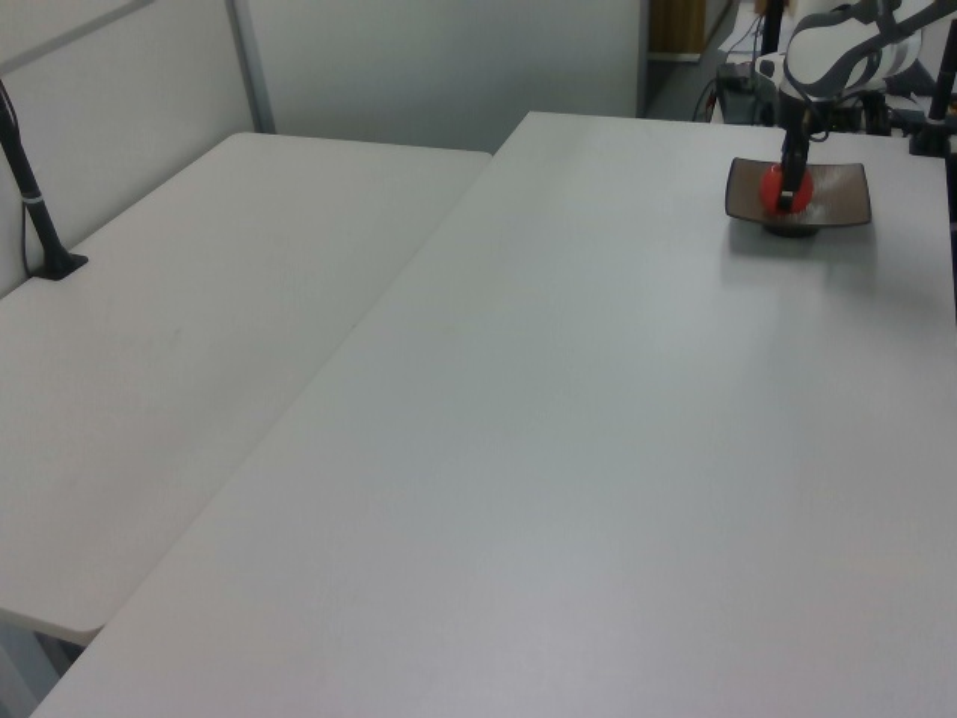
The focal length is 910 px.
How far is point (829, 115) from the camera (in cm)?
131.7
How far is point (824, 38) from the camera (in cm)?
111.8
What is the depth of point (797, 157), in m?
1.319
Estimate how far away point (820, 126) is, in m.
1.319
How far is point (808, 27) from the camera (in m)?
1.140
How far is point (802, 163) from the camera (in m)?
1.322
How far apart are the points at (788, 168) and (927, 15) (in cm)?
33.5
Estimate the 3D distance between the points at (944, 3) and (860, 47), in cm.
10.6
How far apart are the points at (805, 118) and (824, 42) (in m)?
0.202
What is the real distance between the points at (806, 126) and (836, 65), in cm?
20.2
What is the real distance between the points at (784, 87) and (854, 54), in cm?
20.9
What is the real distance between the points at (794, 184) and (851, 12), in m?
0.308
